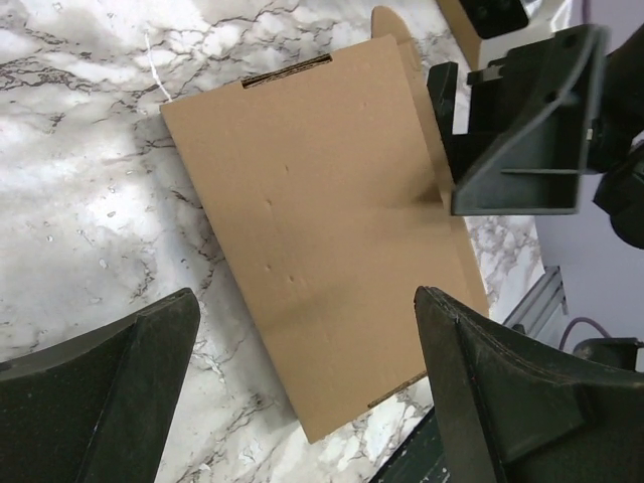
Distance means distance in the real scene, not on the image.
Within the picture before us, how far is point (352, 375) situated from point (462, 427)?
0.138m

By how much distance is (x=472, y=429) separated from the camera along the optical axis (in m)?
0.095

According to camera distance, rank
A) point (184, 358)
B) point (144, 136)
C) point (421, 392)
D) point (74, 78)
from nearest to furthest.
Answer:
point (184, 358) < point (74, 78) < point (144, 136) < point (421, 392)

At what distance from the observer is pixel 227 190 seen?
0.199 m

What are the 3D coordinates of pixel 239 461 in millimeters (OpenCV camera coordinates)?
(-50, 124, 227)

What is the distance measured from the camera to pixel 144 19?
206 millimetres

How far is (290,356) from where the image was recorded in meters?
0.221

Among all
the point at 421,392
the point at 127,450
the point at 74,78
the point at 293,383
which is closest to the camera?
the point at 127,450

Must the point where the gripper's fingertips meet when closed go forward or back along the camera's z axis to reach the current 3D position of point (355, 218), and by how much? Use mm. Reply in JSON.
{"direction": "forward", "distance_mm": 75}

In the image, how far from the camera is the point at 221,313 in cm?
22.6

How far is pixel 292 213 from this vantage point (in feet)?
0.695

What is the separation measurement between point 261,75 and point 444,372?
165mm

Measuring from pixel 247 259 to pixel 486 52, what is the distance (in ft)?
0.739

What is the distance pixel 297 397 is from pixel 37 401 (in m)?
0.175

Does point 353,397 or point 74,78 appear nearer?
point 74,78

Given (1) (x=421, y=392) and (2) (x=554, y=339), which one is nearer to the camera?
(1) (x=421, y=392)

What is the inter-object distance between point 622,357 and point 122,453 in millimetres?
452

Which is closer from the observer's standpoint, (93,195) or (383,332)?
(93,195)

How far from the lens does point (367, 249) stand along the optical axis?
0.228m

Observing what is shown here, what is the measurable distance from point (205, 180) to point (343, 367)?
0.131 m

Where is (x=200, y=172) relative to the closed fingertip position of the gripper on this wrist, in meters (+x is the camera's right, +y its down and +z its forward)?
(-0.054, -0.055, 0.044)

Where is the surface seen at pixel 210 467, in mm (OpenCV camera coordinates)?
(-63, 120, 214)

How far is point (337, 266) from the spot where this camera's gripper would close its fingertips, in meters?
0.076

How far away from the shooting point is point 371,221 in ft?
0.746

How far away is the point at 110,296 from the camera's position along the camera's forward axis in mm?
185

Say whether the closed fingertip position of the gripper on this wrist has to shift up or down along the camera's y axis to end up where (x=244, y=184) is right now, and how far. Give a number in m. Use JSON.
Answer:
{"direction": "up", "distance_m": 0.050}

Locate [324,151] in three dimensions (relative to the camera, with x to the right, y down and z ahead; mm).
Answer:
(-1, -52, 213)
